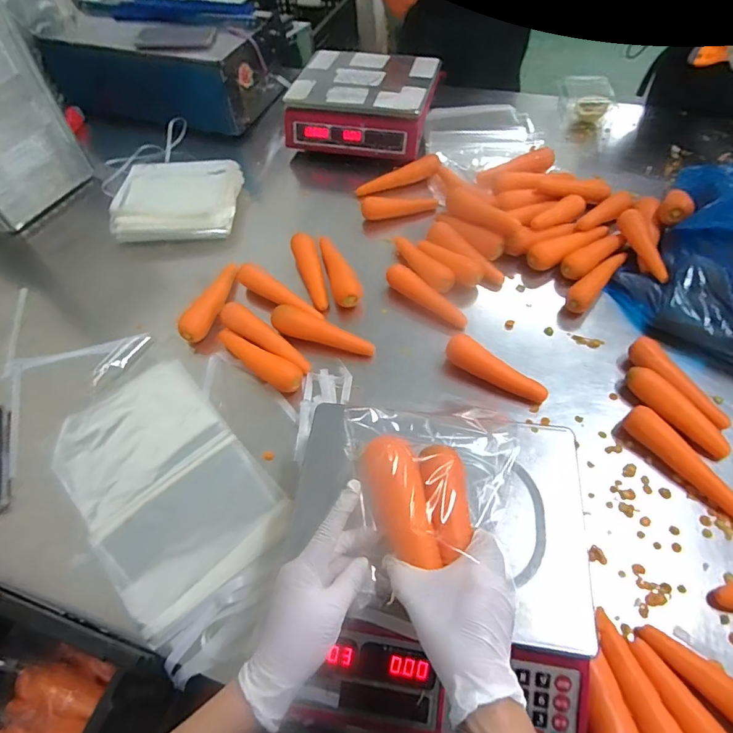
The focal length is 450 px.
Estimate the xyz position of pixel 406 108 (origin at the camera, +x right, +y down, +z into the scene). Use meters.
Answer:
(0.080, -0.519, 0.915)

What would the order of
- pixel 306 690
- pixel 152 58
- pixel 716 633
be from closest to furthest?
pixel 306 690, pixel 716 633, pixel 152 58

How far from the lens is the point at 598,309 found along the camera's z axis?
2.463ft

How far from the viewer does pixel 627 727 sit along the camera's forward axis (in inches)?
16.35

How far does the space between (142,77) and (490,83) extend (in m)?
0.897

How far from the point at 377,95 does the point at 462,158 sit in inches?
8.44

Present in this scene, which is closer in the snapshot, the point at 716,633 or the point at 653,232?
the point at 716,633

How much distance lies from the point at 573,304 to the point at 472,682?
575 millimetres

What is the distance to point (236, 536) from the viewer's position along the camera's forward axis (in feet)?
1.828

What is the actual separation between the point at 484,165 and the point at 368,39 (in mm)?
1961

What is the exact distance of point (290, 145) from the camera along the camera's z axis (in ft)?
3.273

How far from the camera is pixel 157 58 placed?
98.1 centimetres

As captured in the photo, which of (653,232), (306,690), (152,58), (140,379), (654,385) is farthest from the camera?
(152,58)

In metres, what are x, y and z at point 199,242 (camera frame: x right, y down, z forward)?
(-0.330, -0.244, 0.896)

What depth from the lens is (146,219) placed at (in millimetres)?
869

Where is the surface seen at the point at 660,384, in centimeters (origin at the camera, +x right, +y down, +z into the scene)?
(40.3, 2.5, 62.2)

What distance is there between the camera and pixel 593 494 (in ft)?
1.860

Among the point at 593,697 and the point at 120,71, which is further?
the point at 120,71

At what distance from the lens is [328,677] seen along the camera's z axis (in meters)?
0.439

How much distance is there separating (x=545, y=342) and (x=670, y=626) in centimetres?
39.0

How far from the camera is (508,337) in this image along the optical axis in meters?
0.719

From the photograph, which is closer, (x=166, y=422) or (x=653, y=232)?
(x=166, y=422)

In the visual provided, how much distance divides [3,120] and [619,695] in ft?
3.992
